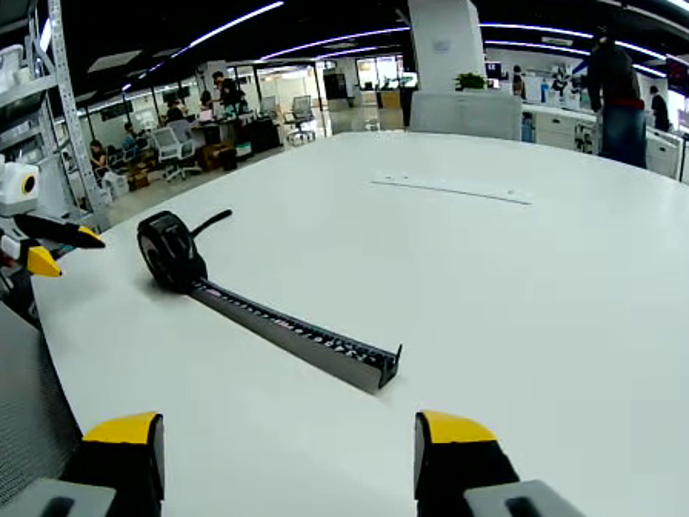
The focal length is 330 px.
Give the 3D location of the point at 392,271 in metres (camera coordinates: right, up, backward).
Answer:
(0.050, -0.013, -0.330)

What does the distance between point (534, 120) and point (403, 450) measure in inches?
145.73

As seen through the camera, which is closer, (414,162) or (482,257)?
(482,257)

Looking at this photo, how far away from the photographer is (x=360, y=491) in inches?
5.62

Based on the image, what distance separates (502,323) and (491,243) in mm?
143

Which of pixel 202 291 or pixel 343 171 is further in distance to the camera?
pixel 343 171

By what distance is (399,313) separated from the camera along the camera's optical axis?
27.4 cm

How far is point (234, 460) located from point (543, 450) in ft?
0.620

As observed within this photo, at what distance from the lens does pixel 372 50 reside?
5266 mm

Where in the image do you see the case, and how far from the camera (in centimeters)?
(166, 251), 30.8 centimeters

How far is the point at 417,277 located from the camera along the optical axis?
0.318 m

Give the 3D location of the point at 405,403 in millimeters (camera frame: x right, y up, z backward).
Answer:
(42, -93, -194)

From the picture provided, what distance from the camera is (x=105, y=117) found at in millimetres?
4383

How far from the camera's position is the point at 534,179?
1.844 ft

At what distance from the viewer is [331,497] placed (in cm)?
14.0

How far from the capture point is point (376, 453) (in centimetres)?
16.4

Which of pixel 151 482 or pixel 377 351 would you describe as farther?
pixel 377 351

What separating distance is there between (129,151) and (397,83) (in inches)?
200.39
